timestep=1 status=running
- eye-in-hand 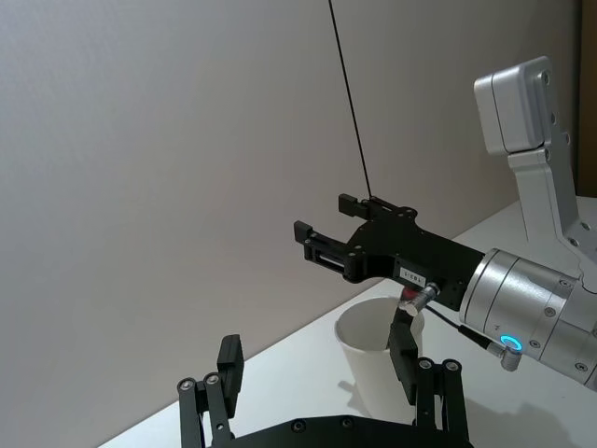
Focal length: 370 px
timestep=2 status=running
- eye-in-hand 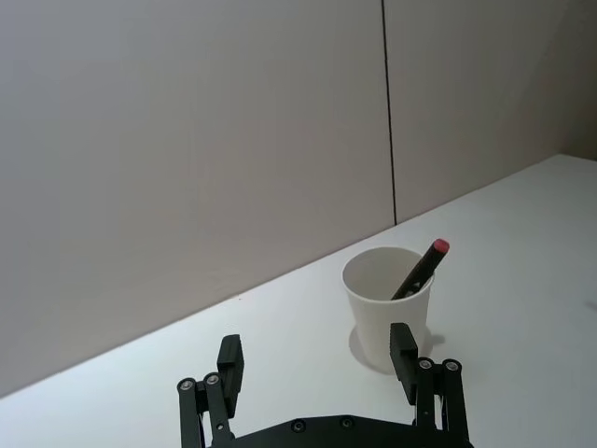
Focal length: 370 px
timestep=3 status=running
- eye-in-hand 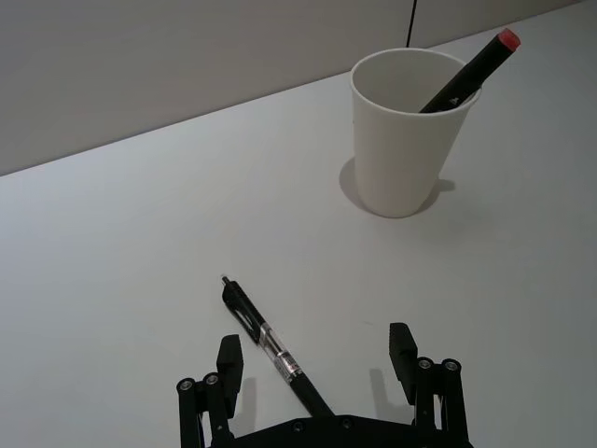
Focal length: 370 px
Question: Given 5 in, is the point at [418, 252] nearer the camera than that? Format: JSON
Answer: {"estimate": false}

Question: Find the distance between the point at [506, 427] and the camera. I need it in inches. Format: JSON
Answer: {"estimate_in": 8.8}

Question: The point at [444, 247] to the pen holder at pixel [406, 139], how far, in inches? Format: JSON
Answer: {"estimate_in": 4.2}

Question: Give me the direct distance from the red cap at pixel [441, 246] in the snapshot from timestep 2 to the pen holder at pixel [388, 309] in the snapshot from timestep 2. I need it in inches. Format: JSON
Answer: {"estimate_in": 2.9}

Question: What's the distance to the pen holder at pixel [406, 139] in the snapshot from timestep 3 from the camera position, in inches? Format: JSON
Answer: {"estimate_in": 9.8}

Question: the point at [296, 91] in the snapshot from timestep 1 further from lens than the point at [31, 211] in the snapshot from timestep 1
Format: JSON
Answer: {"estimate": true}

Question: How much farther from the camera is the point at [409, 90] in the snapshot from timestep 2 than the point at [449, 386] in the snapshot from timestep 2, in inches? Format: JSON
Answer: {"estimate_in": 15.7}

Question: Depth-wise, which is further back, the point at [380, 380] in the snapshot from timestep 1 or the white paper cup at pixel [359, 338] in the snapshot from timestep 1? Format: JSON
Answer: {"estimate": "white paper cup at pixel [359, 338] in the snapshot from timestep 1"}

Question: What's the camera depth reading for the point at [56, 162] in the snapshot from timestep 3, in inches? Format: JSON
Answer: {"estimate_in": 14.8}

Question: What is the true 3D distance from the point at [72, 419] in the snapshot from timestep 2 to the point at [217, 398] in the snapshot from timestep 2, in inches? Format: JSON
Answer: {"estimate_in": 14.0}

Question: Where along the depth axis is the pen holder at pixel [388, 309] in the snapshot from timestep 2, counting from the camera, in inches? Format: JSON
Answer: {"estimate_in": 13.3}

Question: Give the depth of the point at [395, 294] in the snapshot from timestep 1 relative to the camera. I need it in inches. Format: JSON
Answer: {"estimate_in": 23.2}

